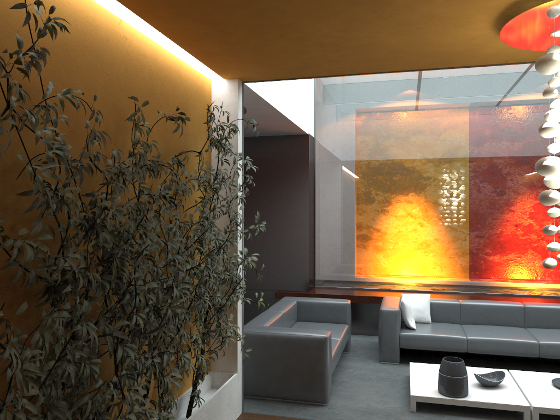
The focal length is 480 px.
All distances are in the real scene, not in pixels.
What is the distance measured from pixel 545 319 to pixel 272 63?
4.69 metres

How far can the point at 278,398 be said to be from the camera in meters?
4.67

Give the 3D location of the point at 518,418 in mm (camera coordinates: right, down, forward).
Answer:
(2103, 1842, 4281)

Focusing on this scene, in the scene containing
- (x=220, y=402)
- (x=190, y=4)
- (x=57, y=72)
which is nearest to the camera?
(x=57, y=72)

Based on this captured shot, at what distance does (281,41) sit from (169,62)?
86 centimetres

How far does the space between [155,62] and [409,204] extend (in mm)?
5077

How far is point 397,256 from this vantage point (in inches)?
295

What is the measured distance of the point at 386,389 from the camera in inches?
196

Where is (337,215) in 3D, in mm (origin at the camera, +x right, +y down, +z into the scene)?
(920, 83, 7730)

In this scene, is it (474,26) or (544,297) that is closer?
(474,26)

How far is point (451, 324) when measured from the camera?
621 cm

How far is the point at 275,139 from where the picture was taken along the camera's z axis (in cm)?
750

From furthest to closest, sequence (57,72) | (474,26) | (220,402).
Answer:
(220,402) > (474,26) > (57,72)

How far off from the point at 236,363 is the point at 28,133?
2.77 metres

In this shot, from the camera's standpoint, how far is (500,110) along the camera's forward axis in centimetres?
714

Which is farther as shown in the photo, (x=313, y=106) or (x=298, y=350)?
(x=313, y=106)

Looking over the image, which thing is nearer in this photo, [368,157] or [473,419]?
[473,419]

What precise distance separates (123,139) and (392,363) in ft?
14.1

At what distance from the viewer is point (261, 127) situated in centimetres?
679

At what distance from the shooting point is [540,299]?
6745mm

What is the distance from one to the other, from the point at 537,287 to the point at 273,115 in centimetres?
457

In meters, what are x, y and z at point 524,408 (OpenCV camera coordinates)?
(2.11, 1.72, 4.19)

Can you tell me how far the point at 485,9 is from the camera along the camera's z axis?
2817mm
